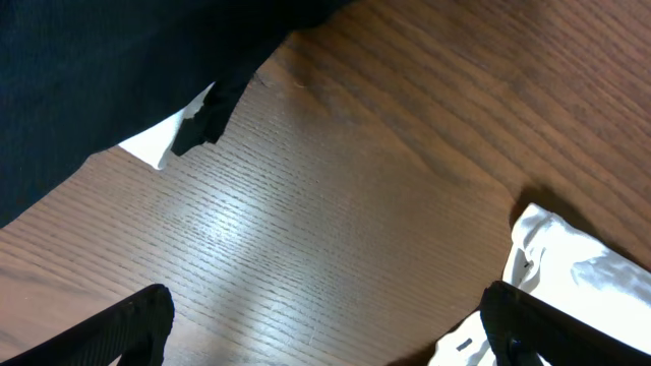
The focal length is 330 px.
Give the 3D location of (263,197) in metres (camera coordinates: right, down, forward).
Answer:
(-0.042, 0.009, 0.218)

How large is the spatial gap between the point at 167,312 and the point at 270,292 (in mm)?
149

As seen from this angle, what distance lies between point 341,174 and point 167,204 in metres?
0.116

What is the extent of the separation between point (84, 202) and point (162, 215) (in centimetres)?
5.0

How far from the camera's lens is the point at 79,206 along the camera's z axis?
21.4 cm

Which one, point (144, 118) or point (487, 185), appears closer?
point (144, 118)

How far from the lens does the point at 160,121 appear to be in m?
0.129

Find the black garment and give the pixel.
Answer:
(92, 70)

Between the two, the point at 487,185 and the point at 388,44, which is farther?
the point at 487,185

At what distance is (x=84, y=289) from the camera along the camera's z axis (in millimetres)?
230

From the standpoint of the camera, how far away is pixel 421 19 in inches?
7.59

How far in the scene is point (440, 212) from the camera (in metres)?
0.226

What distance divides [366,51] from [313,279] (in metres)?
0.156

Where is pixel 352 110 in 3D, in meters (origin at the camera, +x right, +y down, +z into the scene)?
(0.015, -0.046, 0.205)

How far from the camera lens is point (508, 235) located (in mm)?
233

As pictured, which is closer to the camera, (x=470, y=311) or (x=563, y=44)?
(x=563, y=44)

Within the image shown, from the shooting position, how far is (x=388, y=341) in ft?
0.832

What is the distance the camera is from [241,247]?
0.744 ft
